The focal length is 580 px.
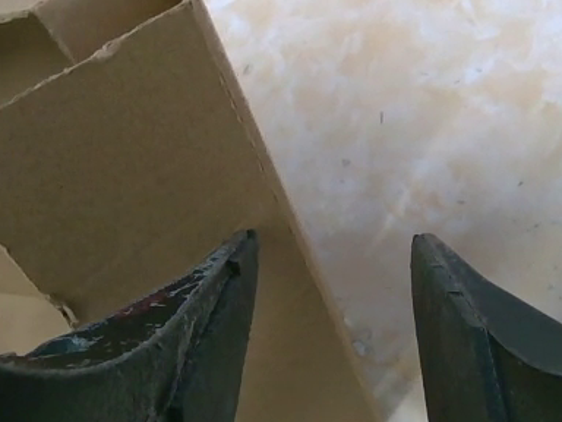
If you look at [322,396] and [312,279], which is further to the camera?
[322,396]

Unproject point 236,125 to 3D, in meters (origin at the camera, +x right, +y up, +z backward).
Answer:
(-0.011, 0.021, -0.140)

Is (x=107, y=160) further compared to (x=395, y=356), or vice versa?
(x=395, y=356)

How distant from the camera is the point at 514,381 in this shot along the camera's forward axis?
66 millimetres

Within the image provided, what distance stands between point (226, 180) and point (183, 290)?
0.154 feet

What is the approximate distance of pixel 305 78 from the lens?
0.338m

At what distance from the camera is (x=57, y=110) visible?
0.395ft

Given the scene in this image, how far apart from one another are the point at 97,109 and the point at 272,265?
6.6cm

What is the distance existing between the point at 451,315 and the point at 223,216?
6.9cm

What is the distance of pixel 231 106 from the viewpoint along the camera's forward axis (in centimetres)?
13.8

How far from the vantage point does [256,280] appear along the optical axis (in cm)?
15.4

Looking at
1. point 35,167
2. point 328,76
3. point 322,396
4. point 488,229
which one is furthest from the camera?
point 328,76

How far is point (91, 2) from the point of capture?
0.133 meters

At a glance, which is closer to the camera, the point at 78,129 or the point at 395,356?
the point at 78,129

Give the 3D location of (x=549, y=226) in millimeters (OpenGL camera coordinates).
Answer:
(118, -7, -241)

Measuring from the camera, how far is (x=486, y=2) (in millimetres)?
291

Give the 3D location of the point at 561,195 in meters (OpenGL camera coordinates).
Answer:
(0.124, 0.007, -0.242)

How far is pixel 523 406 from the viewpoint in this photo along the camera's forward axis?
0.207ft

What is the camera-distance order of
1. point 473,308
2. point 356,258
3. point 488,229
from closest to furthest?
1. point 473,308
2. point 488,229
3. point 356,258

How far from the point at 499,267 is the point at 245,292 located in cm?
15.6

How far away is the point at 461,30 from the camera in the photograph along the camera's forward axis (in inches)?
11.56

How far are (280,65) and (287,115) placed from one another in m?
0.037
